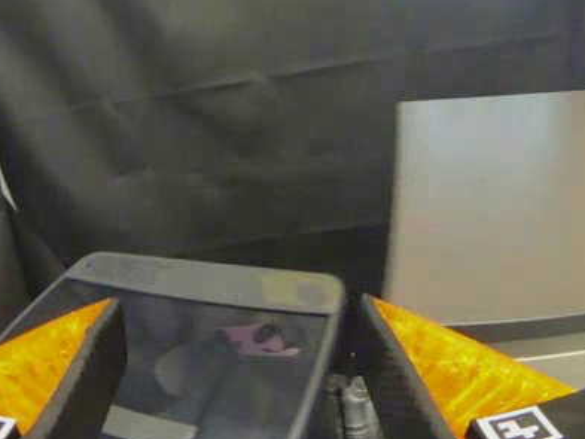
Work out how far point (204, 93) is from the camera's viewpoint. Give it in centimetres. Tell me briefly.
Answer:
Point (204, 93) has a depth from the camera of 92 cm.
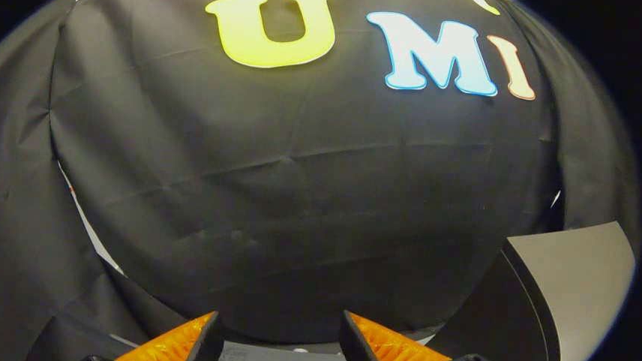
Work out how far the black cloth wall near (287, 207) is from the camera's viewpoint. Give it in centimetres. Tell me briefly.
Answer:
The black cloth wall near (287, 207) has a depth from the camera of 65 cm.
